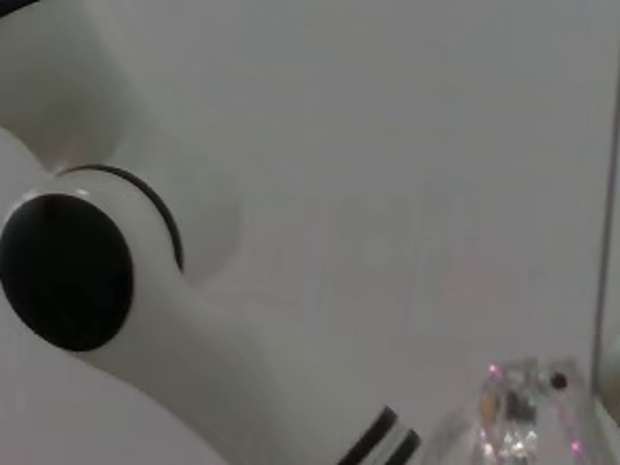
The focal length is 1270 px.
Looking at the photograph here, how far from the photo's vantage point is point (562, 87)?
29.31 inches

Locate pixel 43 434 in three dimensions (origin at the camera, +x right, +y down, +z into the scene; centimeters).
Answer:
(-16.5, 12.5, 78.5)

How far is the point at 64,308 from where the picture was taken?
433 millimetres

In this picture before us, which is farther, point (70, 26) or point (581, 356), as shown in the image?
point (581, 356)

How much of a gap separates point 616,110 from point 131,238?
39.7 cm

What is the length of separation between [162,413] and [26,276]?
1.172 feet

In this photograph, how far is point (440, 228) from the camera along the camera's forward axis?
29.73 inches

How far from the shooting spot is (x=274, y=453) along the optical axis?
1.422ft

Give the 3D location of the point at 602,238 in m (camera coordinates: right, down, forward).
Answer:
(0.165, 0.003, 0.748)

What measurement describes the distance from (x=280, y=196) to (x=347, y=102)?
6.9cm

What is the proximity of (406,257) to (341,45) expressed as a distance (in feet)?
0.430

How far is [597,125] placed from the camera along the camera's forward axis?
2.441 ft

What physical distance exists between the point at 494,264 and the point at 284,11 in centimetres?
19.2

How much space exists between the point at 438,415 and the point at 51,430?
23.5 cm

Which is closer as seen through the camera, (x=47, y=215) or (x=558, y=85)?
(x=47, y=215)

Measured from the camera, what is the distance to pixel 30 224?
1.416 ft

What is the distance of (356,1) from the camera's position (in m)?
0.752

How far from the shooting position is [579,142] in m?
0.745

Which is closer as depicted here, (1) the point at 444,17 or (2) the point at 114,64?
(2) the point at 114,64

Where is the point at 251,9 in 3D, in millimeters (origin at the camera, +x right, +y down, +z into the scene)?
(-35, -133, 756)

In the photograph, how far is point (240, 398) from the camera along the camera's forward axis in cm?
43.3
